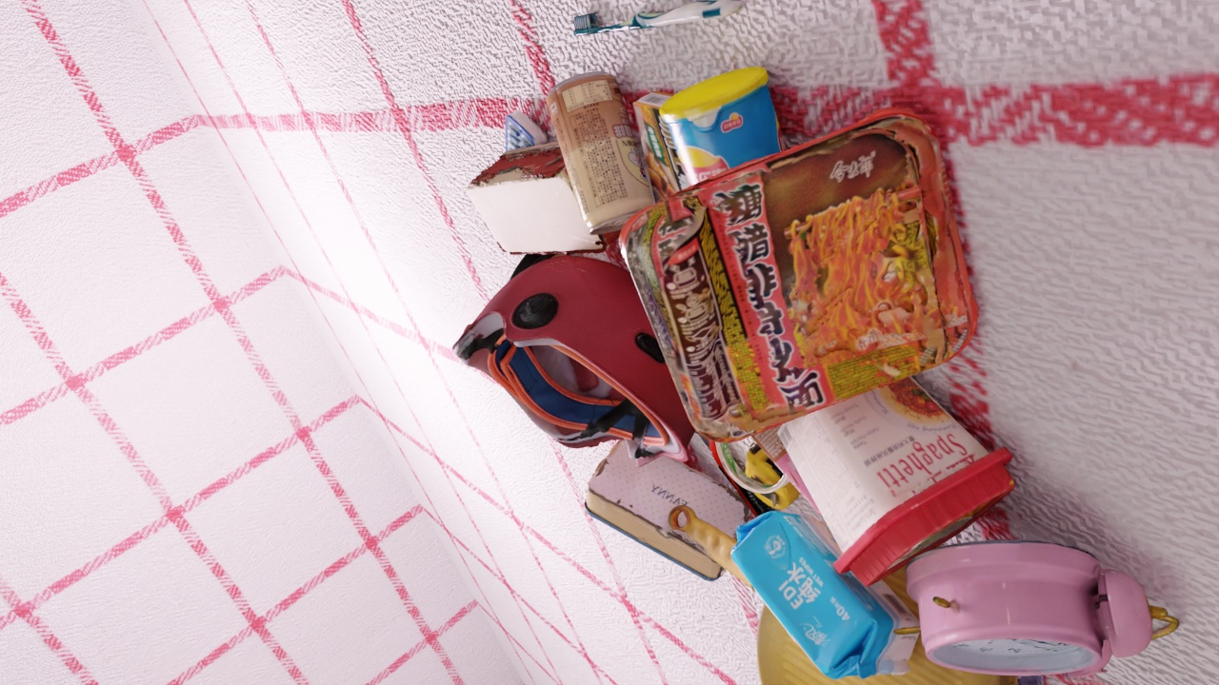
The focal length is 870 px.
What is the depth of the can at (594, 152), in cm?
68.6
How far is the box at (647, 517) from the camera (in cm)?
93.4
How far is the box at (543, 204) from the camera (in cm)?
79.2
